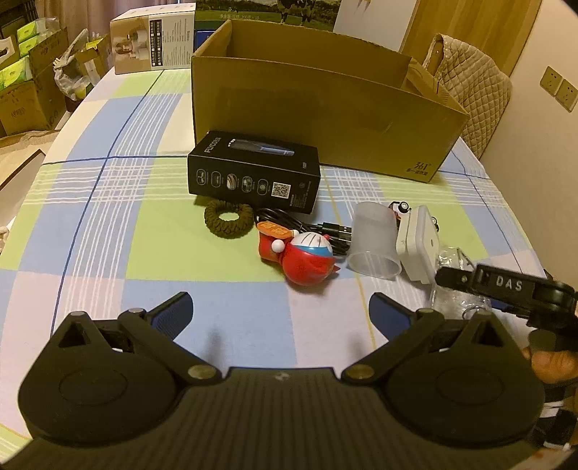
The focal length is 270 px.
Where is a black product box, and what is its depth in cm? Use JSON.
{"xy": [259, 172], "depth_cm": 24.6}
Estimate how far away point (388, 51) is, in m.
0.375
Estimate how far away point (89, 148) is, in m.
0.302
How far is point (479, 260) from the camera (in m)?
0.290
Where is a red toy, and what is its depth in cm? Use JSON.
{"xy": [306, 258], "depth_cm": 21.1}
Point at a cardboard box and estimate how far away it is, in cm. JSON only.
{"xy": [352, 98], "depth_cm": 25.7}
